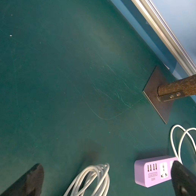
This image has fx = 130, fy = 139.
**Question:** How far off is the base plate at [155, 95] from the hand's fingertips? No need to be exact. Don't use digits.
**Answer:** fourteen inches

